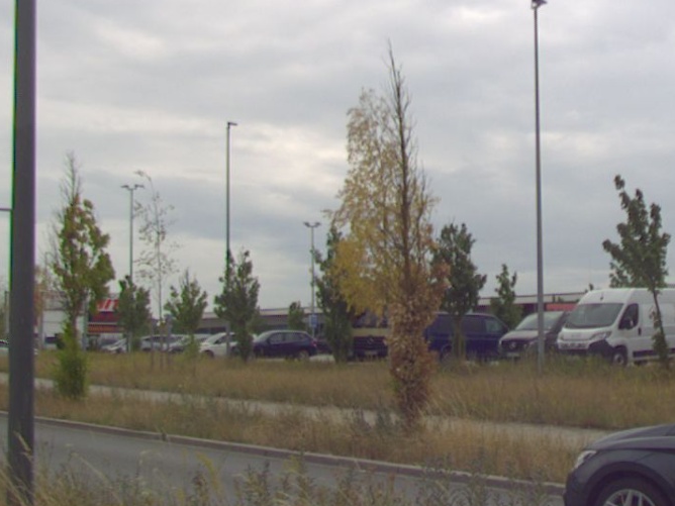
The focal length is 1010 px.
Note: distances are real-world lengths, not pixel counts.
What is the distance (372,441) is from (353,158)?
1201cm

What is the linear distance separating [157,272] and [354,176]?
12.5 metres

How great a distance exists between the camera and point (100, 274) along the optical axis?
22698mm

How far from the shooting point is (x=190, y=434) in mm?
15982

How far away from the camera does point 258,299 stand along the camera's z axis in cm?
4334

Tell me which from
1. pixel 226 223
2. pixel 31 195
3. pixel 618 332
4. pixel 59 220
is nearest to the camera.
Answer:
pixel 31 195

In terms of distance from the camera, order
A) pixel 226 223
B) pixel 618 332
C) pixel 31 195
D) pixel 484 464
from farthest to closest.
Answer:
pixel 226 223 → pixel 618 332 → pixel 484 464 → pixel 31 195

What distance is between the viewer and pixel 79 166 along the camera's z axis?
22790 mm

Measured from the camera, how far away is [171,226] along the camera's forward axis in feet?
115

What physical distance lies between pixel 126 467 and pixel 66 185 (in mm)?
11322

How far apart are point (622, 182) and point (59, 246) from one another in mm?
12781

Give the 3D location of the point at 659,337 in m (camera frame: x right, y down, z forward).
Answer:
(8.18, 2.09, 24.83)

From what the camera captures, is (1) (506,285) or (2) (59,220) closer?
(2) (59,220)

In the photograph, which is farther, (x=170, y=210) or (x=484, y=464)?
(x=170, y=210)

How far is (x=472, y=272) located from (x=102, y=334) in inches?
1772

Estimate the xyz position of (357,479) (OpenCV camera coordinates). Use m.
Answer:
(0.23, 2.49, 11.30)

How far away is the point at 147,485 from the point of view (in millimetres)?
10723

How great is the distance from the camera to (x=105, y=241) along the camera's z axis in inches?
885

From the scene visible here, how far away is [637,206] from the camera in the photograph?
76.9ft

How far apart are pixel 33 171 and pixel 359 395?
57.7 ft

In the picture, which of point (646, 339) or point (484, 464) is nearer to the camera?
point (484, 464)

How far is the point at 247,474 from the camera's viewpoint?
11907 millimetres

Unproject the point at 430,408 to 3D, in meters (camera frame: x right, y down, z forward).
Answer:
(1.21, 1.94, 12.81)
